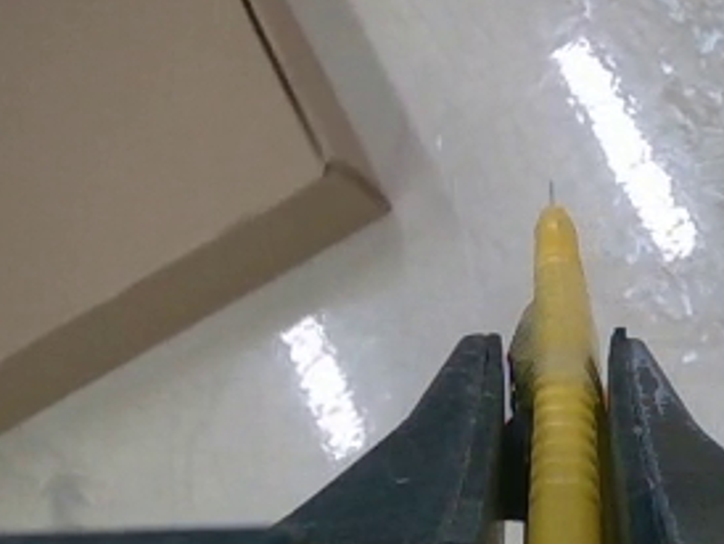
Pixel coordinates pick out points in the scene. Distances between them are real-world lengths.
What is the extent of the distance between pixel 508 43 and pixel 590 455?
0.29 m

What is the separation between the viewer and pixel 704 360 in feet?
1.12

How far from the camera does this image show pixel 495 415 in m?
0.11

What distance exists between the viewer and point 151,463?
1.306ft

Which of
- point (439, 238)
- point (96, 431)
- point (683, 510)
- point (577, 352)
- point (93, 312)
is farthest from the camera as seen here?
point (96, 431)

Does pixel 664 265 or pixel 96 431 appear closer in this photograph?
pixel 664 265

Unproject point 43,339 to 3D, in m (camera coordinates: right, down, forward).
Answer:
(-0.098, 0.021, 0.352)

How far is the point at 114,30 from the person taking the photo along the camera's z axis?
361 mm

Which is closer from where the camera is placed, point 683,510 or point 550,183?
point 683,510

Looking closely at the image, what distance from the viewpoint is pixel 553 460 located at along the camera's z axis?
0.11 meters

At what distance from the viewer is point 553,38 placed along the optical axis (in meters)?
0.38

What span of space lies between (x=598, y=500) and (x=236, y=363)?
0.30m

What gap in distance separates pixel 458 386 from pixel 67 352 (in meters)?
0.27

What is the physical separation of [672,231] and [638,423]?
262 millimetres

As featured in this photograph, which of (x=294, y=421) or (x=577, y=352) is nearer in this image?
(x=577, y=352)

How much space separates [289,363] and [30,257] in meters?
0.09

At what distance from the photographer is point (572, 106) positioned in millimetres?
372

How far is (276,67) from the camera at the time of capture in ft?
1.12

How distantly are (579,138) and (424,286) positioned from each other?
78 millimetres

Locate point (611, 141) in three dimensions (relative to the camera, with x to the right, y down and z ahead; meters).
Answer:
(0.090, -0.047, 0.366)

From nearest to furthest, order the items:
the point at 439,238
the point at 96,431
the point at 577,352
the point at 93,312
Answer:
1. the point at 577,352
2. the point at 93,312
3. the point at 439,238
4. the point at 96,431

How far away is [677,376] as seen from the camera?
344 millimetres

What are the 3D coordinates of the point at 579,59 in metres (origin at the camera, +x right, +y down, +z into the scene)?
(0.080, -0.078, 0.375)
